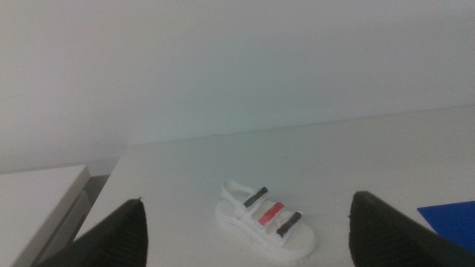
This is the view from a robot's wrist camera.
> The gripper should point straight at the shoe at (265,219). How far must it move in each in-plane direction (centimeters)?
right 2.6, then down 15.1
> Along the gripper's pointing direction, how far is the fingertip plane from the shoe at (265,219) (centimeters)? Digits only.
20.4
